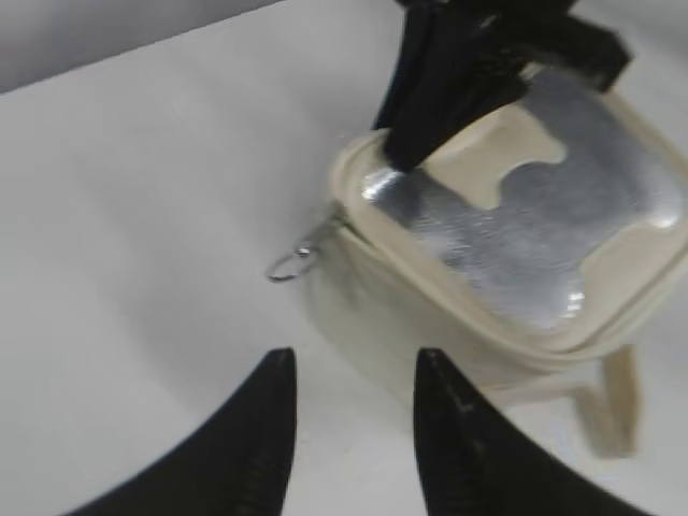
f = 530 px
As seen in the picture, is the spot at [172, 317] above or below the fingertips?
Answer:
Above
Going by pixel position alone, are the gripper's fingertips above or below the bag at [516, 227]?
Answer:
Below
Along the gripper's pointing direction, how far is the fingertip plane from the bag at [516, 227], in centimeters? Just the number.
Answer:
15.1
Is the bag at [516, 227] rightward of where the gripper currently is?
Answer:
Yes
